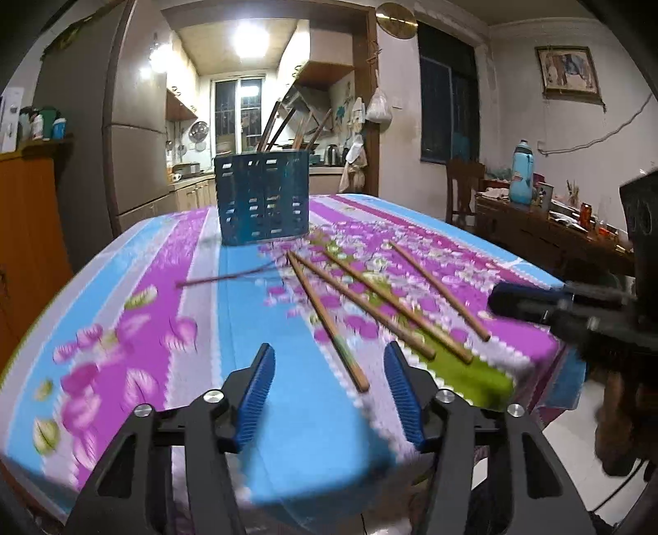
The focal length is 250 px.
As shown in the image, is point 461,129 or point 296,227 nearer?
point 296,227

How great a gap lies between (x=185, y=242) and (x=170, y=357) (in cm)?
30.6

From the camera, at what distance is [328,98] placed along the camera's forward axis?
2023mm

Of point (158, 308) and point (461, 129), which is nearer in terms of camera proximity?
point (158, 308)

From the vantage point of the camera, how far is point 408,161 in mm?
1604

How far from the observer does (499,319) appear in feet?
0.668

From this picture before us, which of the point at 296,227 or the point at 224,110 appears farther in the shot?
the point at 224,110

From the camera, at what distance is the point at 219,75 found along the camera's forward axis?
95.07 inches

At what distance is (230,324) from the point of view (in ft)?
0.661

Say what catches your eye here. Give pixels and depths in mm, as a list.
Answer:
- floral cloth [247,329]: 197 mm

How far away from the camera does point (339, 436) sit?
0.382 feet

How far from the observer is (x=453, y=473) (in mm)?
42

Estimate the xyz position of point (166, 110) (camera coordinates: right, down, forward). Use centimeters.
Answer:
(-174.3, -184.3, 185.1)

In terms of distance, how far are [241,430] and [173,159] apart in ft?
11.960

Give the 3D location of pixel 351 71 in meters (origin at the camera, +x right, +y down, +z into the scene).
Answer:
(0.188, -1.686, 1.528)

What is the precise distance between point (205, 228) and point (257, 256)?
0.224 metres

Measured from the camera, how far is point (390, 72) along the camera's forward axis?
1.261 metres

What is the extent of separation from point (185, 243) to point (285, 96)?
269.6 cm
